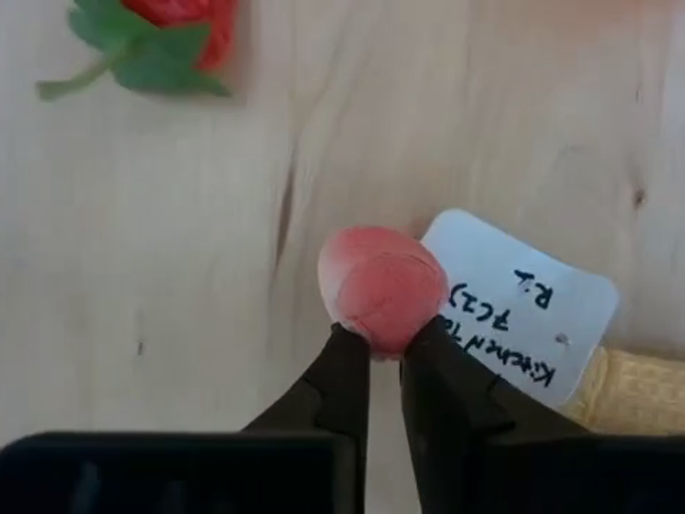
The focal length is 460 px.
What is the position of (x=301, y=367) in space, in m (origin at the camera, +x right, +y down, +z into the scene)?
(-0.009, 0.024, 0.101)

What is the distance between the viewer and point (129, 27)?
0.290 feet

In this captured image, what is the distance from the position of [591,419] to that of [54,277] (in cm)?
11.6

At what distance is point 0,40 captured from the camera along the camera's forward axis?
0.100m

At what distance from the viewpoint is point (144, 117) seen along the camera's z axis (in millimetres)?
100

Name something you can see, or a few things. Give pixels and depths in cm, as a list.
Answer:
- white tag [528, 329]: 9.5 cm

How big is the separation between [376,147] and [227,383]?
2.40 inches

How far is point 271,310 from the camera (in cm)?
10.1

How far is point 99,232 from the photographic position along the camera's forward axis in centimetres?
10.1

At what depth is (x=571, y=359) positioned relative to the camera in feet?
0.304

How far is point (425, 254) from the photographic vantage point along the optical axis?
0.317ft

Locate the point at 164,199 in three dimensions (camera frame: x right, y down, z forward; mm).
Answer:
(-39, -13, 101)

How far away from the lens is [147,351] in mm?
101

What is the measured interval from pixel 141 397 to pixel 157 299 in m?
0.023
